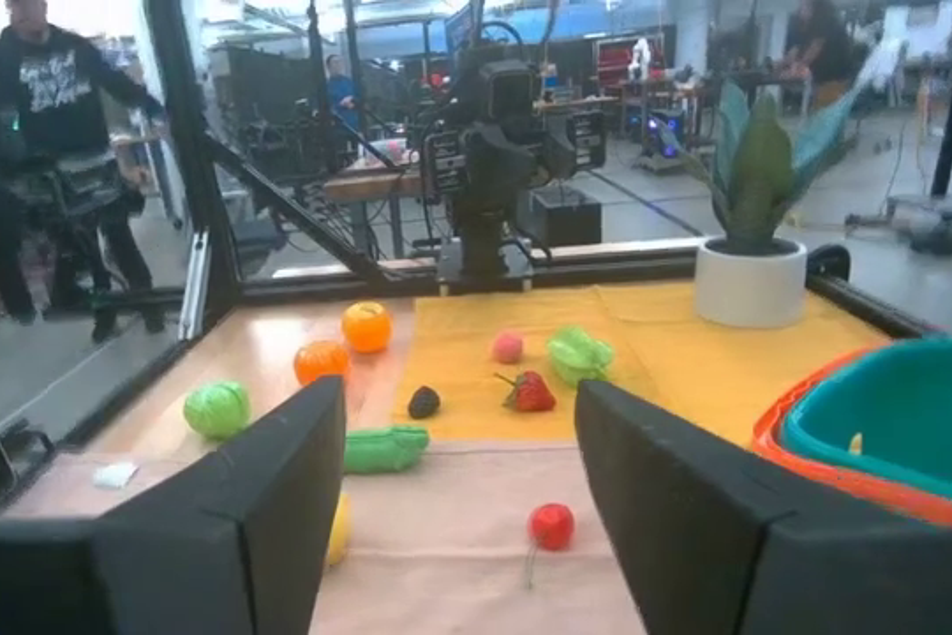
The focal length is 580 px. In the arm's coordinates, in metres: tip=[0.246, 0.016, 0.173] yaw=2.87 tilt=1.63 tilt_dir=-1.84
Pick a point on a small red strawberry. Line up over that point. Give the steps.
Small red strawberry: at (529, 397)
Spot straight below the gripper: below the image
Error right in the image: about 0.071 m
Error up in the image: about 0.320 m
Image right, in the arm's axes = (cos(yaw), sin(yaw)) = (cos(2.87), sin(2.87)) = (-0.963, 0.268)
Image up, in the arm's axes = (-sin(yaw), cos(yaw)) = (-0.268, -0.963)
Move = error right * image right + error up * image up = 0.071 * (-0.963, 0.268) + 0.320 * (-0.268, -0.963) = (-0.154, -0.289) m
Target = tip + move = (0.246, 0.016) + (-0.154, -0.289) = (0.092, -0.273) m
Length of the move = sqrt((-0.154)^2 + (-0.289)^2) = 0.327 m
Lined up to begin with (within 0.02 m)? 0.327 >= 0.02, so no
